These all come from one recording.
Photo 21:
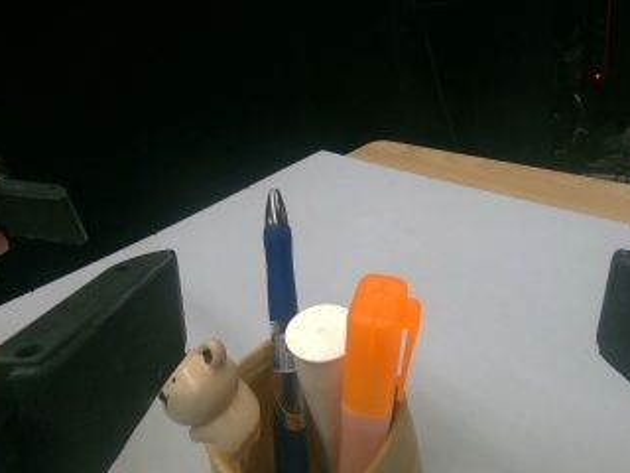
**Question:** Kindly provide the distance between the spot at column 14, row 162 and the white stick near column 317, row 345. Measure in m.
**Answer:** 0.836 m

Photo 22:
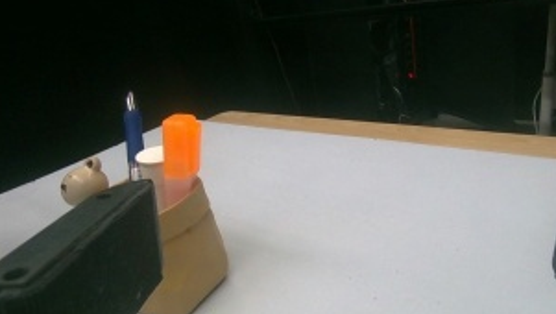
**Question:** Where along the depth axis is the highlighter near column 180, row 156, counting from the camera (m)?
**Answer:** 0.249 m

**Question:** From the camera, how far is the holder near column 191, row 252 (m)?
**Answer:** 0.257 m

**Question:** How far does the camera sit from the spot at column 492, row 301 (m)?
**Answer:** 0.221 m

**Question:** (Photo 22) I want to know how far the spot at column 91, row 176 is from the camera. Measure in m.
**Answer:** 0.257 m

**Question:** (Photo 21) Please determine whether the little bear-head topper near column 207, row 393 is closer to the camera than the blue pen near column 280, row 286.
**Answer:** yes

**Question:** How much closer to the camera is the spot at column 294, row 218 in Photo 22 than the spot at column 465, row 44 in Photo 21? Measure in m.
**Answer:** 0.966 m

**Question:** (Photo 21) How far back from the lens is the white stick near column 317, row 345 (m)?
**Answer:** 0.147 m

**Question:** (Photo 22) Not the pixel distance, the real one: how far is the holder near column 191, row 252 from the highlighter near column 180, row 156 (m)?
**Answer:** 0.062 m

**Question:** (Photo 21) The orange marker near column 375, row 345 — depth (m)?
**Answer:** 0.116 m

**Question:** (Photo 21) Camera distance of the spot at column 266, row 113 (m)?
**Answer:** 1.136 m

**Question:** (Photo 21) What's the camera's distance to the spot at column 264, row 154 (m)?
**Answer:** 1.151 m

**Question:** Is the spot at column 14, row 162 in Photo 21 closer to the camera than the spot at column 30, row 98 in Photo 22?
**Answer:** yes

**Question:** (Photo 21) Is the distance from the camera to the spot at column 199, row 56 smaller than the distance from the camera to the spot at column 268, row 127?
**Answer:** yes

